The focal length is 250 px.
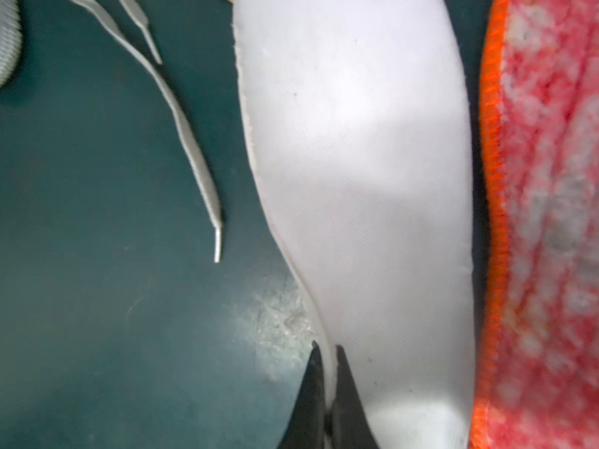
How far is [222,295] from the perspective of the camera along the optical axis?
0.460 feet

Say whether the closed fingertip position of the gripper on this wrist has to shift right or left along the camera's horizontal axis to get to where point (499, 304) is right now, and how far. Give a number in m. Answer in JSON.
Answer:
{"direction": "right", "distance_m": 0.071}

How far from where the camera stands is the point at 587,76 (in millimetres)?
77

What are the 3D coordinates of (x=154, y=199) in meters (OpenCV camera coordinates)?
(-0.081, -0.013, 0.148)

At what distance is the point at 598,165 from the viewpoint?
7.8 cm

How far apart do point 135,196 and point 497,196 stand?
0.590 ft

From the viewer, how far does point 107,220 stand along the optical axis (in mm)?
162

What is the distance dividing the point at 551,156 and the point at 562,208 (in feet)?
0.059

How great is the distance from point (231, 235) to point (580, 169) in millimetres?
145

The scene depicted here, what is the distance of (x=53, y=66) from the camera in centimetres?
16.2

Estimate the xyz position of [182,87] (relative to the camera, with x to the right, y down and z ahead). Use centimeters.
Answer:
(-5.9, -6.6, 13.4)

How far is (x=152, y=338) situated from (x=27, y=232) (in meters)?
0.117

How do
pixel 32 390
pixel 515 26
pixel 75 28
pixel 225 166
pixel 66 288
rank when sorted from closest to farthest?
pixel 515 26
pixel 225 166
pixel 75 28
pixel 66 288
pixel 32 390

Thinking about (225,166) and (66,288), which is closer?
(225,166)

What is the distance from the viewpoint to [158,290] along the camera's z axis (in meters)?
0.155

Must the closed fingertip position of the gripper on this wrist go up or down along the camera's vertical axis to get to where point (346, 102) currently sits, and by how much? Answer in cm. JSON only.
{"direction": "up", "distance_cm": 9.1}

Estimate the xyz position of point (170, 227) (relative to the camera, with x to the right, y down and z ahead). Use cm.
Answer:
(-7.1, 0.1, 14.7)

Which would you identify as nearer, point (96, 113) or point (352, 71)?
point (352, 71)

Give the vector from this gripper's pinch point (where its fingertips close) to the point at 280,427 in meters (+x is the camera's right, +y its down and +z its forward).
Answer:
(-0.018, 0.052, 0.042)

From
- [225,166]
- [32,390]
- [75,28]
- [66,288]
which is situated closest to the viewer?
[225,166]

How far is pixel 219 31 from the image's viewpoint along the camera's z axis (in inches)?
4.86

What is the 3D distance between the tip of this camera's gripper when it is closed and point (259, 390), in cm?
6.3

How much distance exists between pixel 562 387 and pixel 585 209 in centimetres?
6.2

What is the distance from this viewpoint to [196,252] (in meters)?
0.143

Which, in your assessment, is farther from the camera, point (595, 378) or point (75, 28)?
point (75, 28)

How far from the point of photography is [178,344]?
0.507 feet

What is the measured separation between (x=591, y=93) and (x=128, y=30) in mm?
207
